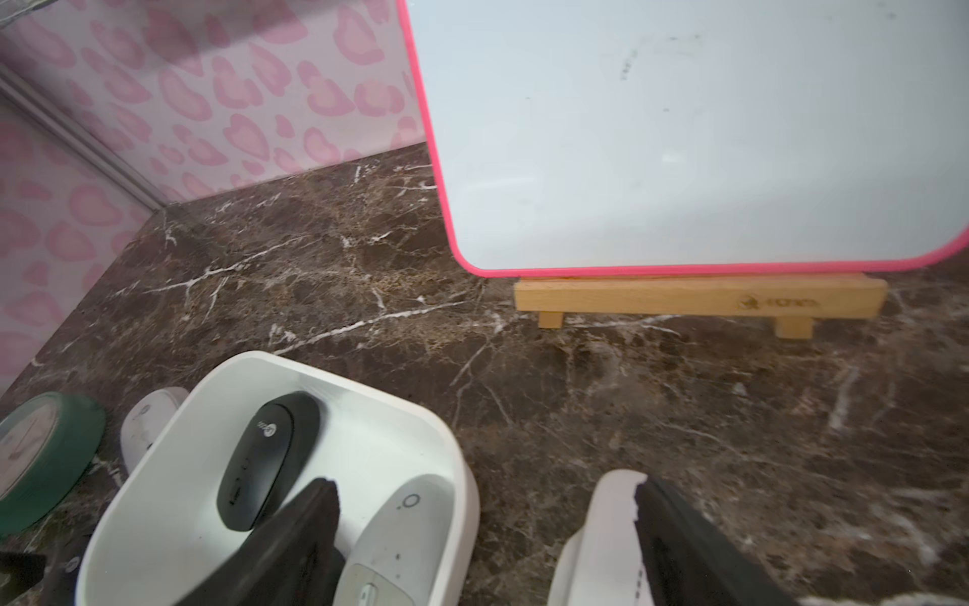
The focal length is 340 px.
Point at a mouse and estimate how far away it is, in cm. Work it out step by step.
Pixel: (274, 449)
Edges: (237, 444), (298, 476)
Span in pixels = √((298 - 237)² + (476 - 444)²) = 69 px
Real span ≈ 5.5 cm
Depth = focal length · real span / span in pixels = 340 · 5.5 / 69 = 27.1 cm
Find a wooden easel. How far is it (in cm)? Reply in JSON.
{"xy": [789, 297], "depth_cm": 18.3}
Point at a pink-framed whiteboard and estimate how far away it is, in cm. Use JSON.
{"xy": [701, 135], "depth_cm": 17.7}
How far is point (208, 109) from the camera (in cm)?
53.9
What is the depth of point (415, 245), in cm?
38.2
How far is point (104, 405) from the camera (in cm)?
39.7
